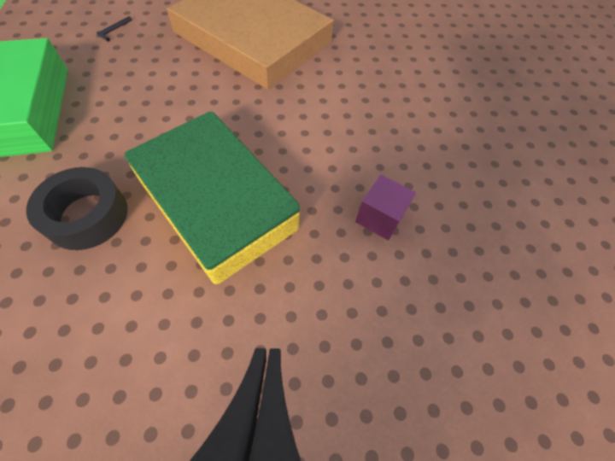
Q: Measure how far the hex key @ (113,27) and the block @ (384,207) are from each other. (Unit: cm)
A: 30.5
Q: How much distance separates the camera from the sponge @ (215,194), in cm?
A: 20.6
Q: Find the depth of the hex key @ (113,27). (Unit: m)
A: 0.321
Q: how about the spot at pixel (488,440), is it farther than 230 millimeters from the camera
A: no
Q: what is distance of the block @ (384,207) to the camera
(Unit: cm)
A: 21.1
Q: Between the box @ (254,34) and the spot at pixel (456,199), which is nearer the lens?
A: spot at pixel (456,199)
